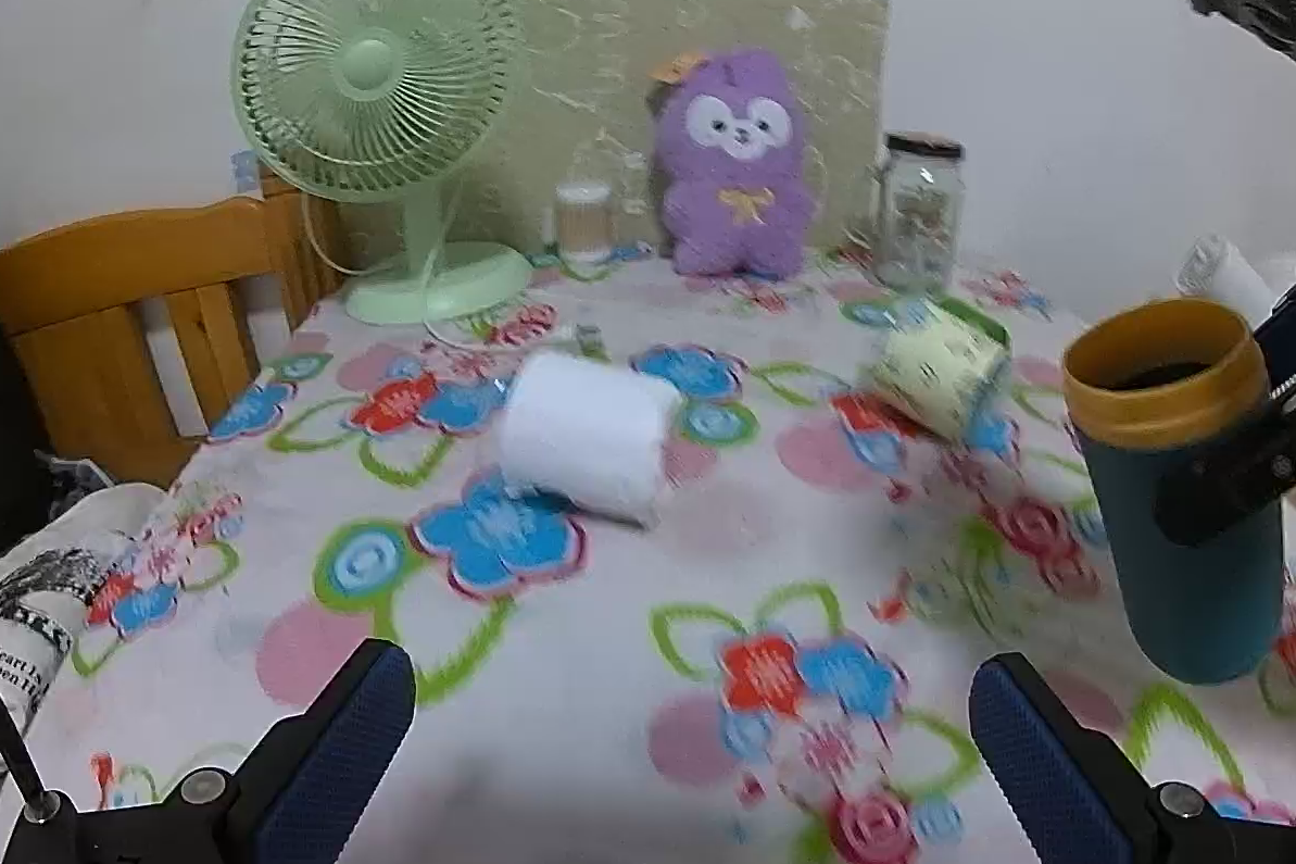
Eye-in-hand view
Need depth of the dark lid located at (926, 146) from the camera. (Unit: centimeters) Approximately 50.2 centimeters
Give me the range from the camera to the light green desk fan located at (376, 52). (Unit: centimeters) Approximately 34.4 centimeters
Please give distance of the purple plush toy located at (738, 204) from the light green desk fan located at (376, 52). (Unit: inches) Approximately 12.8 inches
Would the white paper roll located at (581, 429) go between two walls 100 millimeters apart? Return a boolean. True
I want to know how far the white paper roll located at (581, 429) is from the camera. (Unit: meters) Approximately 0.275 meters
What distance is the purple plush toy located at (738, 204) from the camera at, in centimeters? Approximately 55.0 centimeters
